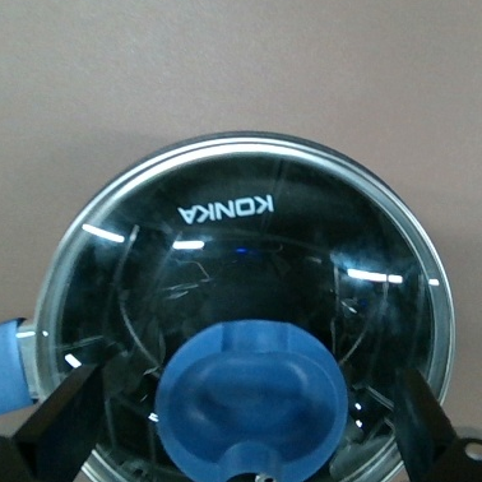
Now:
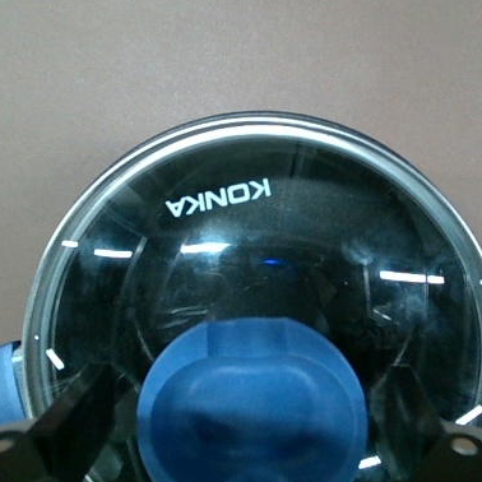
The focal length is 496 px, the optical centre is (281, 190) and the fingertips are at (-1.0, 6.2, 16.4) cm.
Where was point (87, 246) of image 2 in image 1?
[101, 243]
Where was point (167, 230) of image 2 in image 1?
[178, 233]
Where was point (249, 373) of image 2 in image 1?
[251, 365]
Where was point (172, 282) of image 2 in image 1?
[179, 280]
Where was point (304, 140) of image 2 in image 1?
[303, 162]
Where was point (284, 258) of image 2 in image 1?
[276, 261]
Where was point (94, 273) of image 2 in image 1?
[108, 267]
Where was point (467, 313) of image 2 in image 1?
[421, 308]
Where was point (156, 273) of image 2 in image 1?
[167, 271]
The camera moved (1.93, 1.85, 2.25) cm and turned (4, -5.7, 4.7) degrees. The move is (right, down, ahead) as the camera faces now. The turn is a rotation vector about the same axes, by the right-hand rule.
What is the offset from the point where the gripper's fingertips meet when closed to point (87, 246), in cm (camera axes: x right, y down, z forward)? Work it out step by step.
Match in image 1: (101, 243)
Lens distortion: small
With the camera's turn undone = (101, 243) rotated by (-4, 5.7, -4.7) degrees = (160, 289)
Shift in x = 160 - 87 = 73 px
Pixels from centre = 160 - 281 = -121 px
Depth = (focal length · move right - pixels from centre · move ahead) / shift = (496 · 1.93 - (-121) · 2.25) / 73 = (957.28 - (-272.25)) / 73 = 1229.53 / 73 = 16.8 cm
Right of the camera = (x - centre x) · depth / focal length = (87 - 281) · 16.8 / 496 = -6.6 cm
Down from the camera = (y - centre y) · depth / focal length = (246 - 190) · 16.8 / 496 = 1.9 cm
From the fingertips = (right, down, depth) - fingertips = (-6.6, 1.9, 16.8) - (-1.0, 6.2, 16.4) = (-5.6, -4.3, 0.4) cm
Would closing now pinch that exact spot? no
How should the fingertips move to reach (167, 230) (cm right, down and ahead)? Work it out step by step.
Match in image 1: (178, 233)
Lens distortion: small
With the camera's turn undone = (178, 233) rotated by (-4, 5.7, -4.7) degrees = (233, 273)
Shift in x = 233 - 167 = 66 px
Pixels from centre = 233 - 281 = -48 px
Depth = (focal length · move right - pixels from centre · move ahead) / shift = (496 · 1.93 - (-48) · 2.25) / 66 = (957.28 - (-108)) / 66 = 1065.28 / 66 = 16.1 cm
Right of the camera = (x - centre x) · depth / focal length = (167 - 281) · 16.1 / 496 = -3.7 cm
Down from the camera = (y - centre y) · depth / focal length = (230 - 190) · 16.1 / 496 = 1.3 cm
From the fingertips = (right, down, depth) - fingertips = (-3.7, 1.3, 16.1) - (-1.0, 6.2, 16.4) = (-2.7, -4.9, -0.3) cm
Would closing now pinch that exact spot? no
